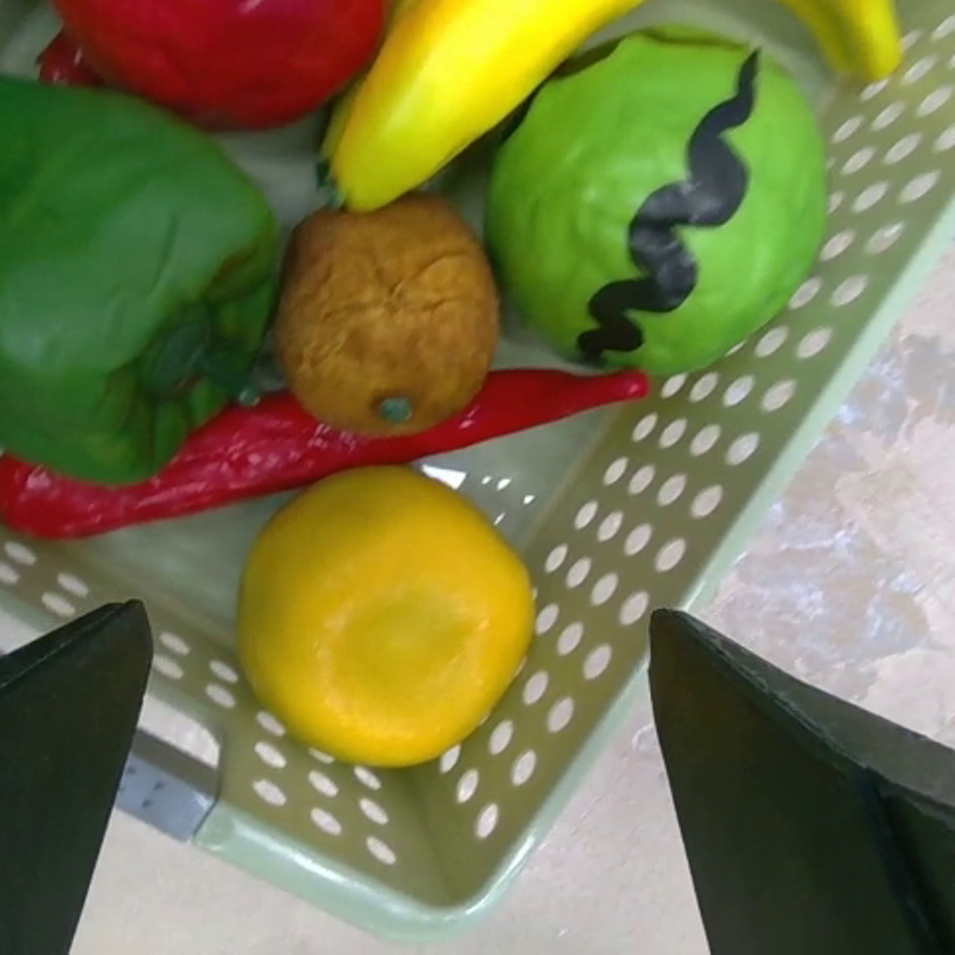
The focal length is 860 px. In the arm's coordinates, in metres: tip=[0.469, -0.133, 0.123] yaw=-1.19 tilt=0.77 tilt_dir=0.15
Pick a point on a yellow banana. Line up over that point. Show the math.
Yellow banana: at (472, 50)
Spot straight below the gripper: (360, 571)
Error right in the image ≈ 0.021 m
Error up in the image ≈ 0.110 m
Image right, in the arm's axes = (cos(yaw), sin(yaw)) = (cos(-1.19), sin(-1.19)) = (0.372, -0.928)
Image up, in the arm's axes = (-sin(yaw), cos(yaw)) = (0.928, 0.372)
Move = error right × image right + error up × image up = 0.021 × (0.372, -0.928) + 0.110 × (0.928, 0.372) = (0.110, 0.021) m
Target = tip + move = (0.469, -0.133) + (0.110, 0.021) = (0.579, -0.112) m
Distance to move = √(0.110² + 0.021²) = 0.112 m
Lined up already (within 0.02 m)? 0.112 ≥ 0.02, so no
